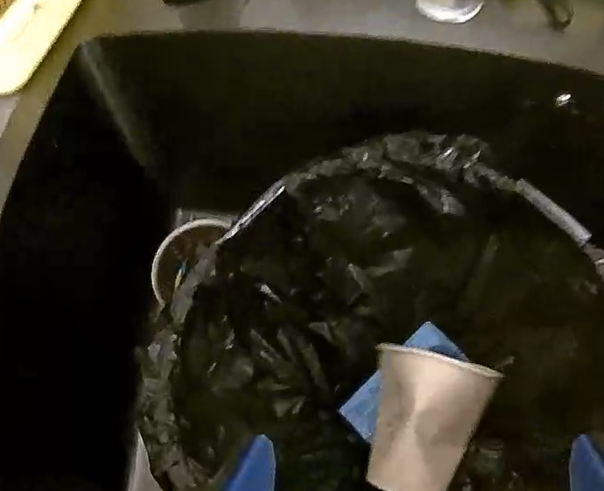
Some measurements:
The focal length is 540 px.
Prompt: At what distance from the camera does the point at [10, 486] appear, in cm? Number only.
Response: 22.7

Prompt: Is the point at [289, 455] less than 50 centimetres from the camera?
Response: yes

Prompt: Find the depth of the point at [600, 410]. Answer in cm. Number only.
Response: 23.9

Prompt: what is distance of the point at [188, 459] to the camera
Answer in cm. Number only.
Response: 23.1

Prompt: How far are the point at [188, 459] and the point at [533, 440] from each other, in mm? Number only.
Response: 199

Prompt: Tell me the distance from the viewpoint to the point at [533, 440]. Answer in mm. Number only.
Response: 286

